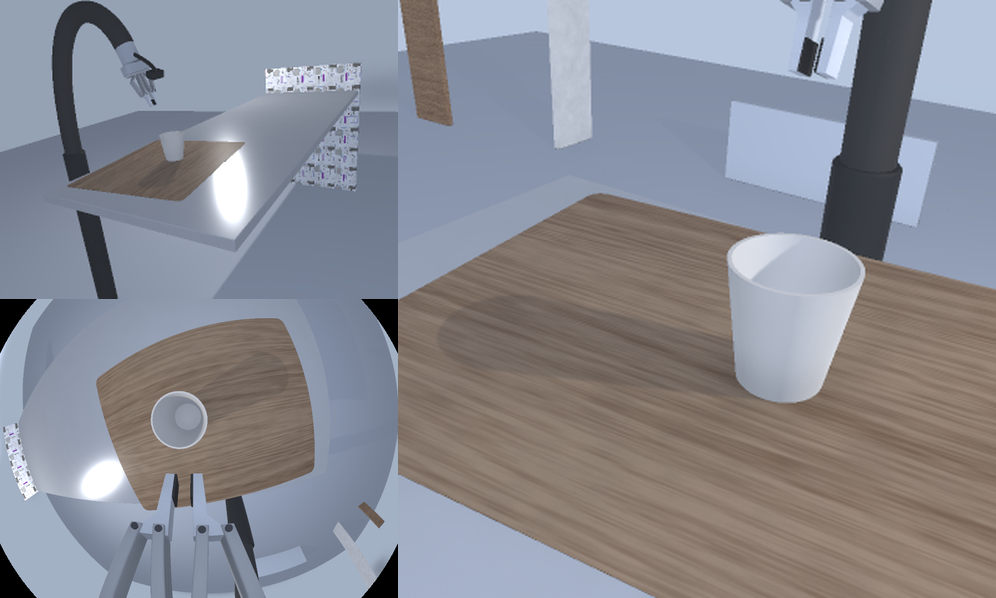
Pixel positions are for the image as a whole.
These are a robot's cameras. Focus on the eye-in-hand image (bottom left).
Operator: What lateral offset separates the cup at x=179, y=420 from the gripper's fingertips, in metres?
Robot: left 0.026 metres
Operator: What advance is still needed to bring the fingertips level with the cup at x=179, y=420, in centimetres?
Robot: around 20.0 centimetres
